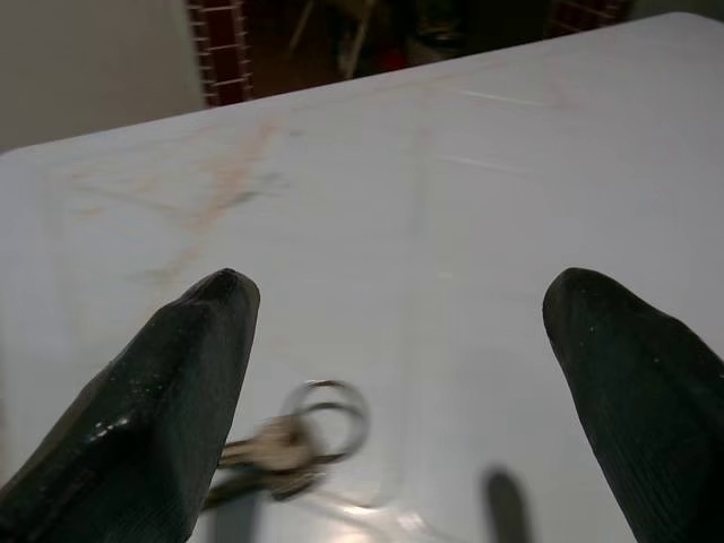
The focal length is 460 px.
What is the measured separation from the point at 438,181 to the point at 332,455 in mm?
180

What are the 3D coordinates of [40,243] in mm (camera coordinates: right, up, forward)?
(-154, 11, 219)

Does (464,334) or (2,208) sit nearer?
(464,334)

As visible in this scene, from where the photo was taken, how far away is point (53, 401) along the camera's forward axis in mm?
162

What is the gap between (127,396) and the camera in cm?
5.9

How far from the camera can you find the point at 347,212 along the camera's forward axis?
25.1cm

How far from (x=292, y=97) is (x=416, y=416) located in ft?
0.884

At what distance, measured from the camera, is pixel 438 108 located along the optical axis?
35.3cm

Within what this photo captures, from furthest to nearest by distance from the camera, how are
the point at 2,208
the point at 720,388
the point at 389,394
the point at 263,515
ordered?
the point at 2,208
the point at 389,394
the point at 263,515
the point at 720,388

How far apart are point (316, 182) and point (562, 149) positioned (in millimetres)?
179

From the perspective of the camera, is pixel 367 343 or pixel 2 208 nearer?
pixel 367 343

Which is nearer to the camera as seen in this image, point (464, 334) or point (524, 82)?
point (464, 334)

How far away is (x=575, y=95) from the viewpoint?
1.277ft

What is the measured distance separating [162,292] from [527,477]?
163mm

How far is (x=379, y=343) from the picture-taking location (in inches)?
7.41

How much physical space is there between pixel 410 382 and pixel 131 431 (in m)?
0.131

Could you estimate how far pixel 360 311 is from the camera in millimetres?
200

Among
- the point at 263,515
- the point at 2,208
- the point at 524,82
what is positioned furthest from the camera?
the point at 524,82

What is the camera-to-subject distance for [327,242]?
232mm

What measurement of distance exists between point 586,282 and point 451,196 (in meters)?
0.183

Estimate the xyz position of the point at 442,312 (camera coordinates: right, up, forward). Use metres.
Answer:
(0.036, -0.020, 0.203)

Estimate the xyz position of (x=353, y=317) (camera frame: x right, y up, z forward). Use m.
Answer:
(-0.003, -0.022, 0.197)

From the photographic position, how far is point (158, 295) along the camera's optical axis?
0.200m
